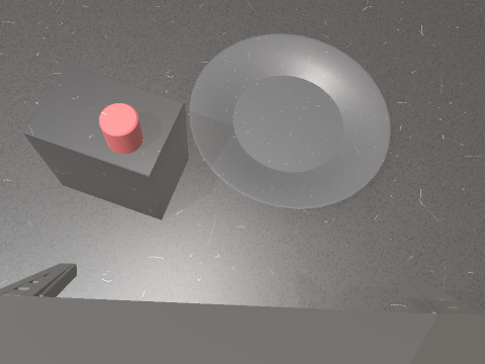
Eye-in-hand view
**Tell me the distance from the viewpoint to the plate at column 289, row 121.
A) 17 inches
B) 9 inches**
A) 17 inches

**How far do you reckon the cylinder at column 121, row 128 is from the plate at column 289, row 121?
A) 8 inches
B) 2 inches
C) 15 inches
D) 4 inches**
A) 8 inches

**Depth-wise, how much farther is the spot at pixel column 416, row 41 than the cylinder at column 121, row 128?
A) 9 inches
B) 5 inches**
A) 9 inches

